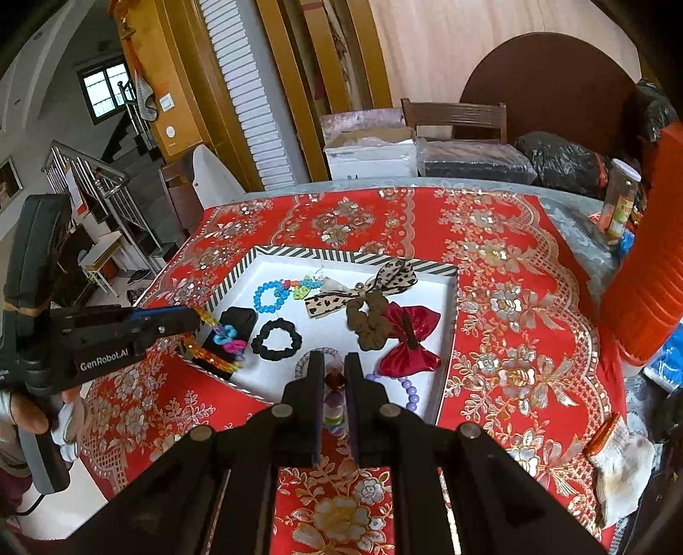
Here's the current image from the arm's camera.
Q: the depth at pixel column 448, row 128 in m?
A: It's 0.891 metres away.
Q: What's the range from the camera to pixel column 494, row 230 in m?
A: Roughly 0.388 metres from the viewpoint.
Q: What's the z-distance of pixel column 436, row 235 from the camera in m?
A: The camera is 0.410 metres from pixel column 436, row 235.
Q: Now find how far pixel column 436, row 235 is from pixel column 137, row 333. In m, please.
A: About 0.430 metres, straight-line.
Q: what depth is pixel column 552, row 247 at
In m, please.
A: Around 0.325 metres.
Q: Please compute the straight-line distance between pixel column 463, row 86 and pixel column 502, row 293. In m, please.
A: About 0.999 metres apart.
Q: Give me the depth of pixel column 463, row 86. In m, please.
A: Somewhere near 0.715 metres.
